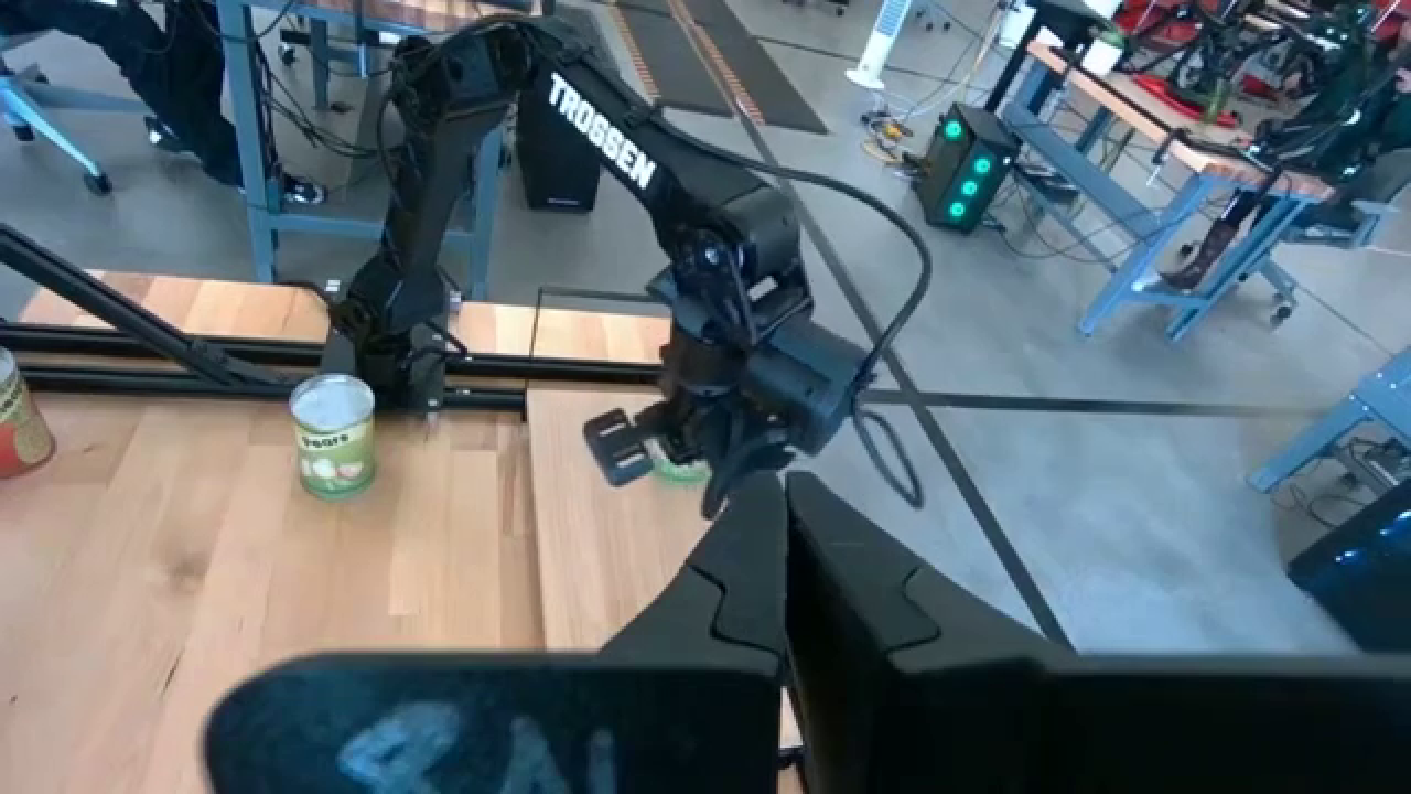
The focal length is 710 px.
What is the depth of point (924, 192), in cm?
396.6
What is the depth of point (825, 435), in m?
0.455
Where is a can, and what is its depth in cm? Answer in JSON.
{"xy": [331, 400], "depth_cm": 63.5}
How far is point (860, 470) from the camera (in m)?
2.194
